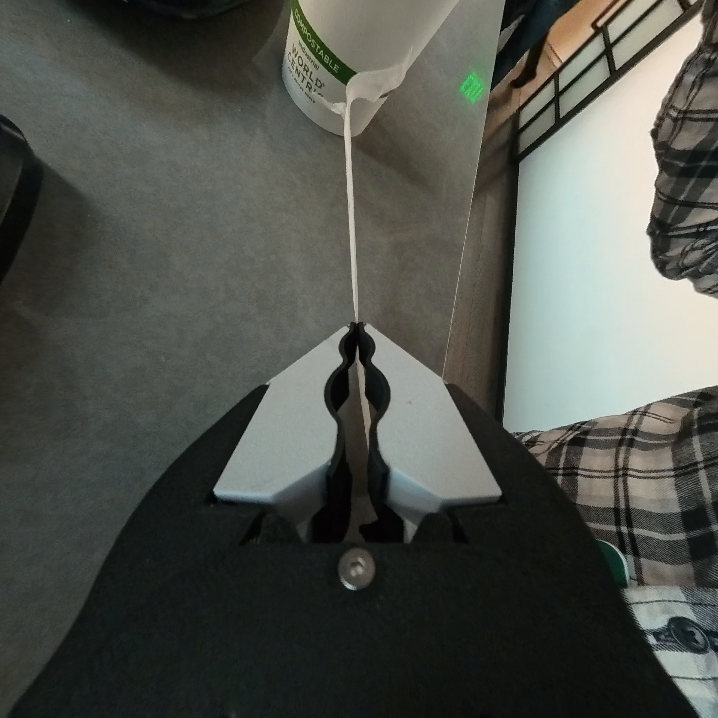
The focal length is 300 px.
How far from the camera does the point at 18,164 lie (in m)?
0.10

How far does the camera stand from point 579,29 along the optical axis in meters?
2.86

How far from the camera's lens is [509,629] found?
0.04 meters

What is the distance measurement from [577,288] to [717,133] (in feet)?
6.15

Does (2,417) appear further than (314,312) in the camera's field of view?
No

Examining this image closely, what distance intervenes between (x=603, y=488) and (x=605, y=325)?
1769mm

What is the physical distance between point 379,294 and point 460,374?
5.520 feet

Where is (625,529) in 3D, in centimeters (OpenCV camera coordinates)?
(13.5, 8.6, 15.2)

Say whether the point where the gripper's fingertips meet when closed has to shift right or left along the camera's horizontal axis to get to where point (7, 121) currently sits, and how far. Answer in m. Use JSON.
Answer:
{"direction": "left", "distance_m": 0.120}

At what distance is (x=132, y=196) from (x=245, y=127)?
0.258ft

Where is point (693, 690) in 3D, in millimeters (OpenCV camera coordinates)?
(116, 115, 104)

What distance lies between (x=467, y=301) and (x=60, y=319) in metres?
2.04

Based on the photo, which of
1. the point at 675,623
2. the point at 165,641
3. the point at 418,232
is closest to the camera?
the point at 165,641

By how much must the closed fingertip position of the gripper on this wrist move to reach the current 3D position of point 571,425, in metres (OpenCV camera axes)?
(0.180, 0.072, 0.103)

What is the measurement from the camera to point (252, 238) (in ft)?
0.50

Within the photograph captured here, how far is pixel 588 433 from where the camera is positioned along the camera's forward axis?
0.23 meters

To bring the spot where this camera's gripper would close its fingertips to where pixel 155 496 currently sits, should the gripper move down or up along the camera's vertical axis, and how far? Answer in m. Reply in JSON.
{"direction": "down", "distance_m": 0.045}

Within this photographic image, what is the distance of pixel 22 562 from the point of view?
0.09m

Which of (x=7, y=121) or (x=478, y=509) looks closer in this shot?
(x=478, y=509)

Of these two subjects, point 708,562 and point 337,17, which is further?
point 337,17

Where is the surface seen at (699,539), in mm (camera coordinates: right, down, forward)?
(149, 79, 132)

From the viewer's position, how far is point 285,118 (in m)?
0.18

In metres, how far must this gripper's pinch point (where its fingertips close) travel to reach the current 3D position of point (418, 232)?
0.11

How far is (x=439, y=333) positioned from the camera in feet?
0.68

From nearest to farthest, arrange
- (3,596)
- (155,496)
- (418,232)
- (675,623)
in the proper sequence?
1. (155,496)
2. (3,596)
3. (675,623)
4. (418,232)

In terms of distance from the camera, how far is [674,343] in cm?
128.2

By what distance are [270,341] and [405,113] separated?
23.8 centimetres
